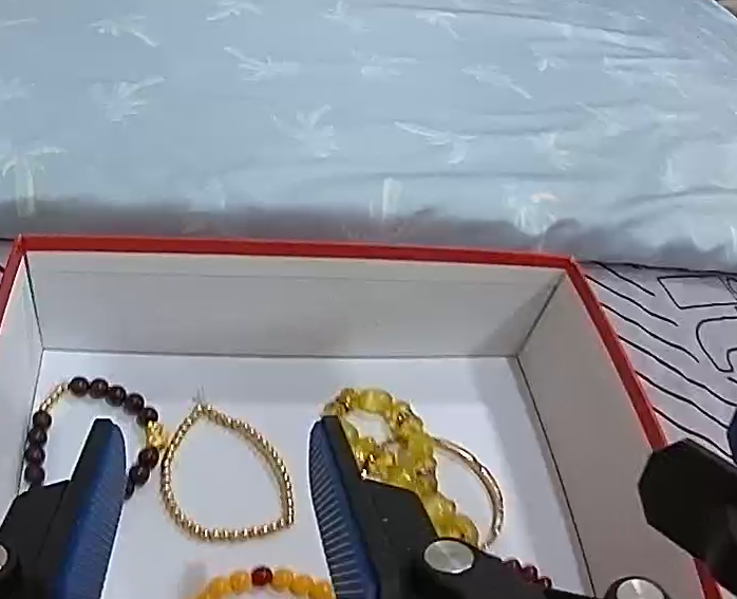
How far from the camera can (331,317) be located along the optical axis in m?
0.267

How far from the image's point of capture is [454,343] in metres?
0.297

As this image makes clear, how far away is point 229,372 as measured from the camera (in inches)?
10.52

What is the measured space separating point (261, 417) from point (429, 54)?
31.9cm

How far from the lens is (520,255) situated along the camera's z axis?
269 millimetres

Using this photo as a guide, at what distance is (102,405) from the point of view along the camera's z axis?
0.786 feet

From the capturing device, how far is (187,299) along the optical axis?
24.4 cm

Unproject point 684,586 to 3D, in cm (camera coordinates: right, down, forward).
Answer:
(11.3, 9.6, 18.7)

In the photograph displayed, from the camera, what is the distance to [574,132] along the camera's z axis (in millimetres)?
429

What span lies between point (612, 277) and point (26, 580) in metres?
0.365

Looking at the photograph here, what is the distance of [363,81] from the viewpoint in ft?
1.324

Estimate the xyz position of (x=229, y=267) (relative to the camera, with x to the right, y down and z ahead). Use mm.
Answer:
(-52, -12, 238)

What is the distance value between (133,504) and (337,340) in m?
0.109

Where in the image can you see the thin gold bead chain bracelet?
(226,476)

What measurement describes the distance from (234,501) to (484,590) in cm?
17.0

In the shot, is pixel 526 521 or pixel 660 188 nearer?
pixel 526 521

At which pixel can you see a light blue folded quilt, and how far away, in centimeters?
(298, 54), 41.1 centimeters

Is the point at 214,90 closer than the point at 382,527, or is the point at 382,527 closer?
the point at 382,527

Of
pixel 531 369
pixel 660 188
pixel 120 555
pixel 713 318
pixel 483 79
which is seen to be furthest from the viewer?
pixel 483 79
